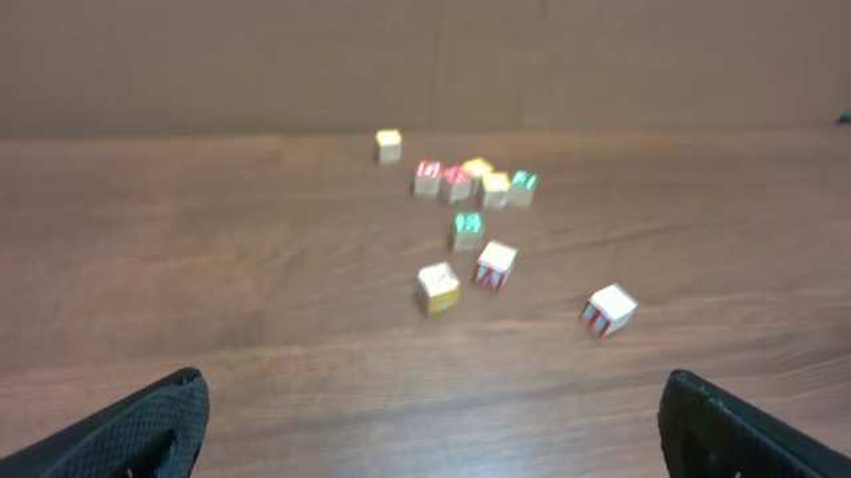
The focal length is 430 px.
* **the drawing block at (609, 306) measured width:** 1.9 in
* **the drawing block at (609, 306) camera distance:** 15.8 in
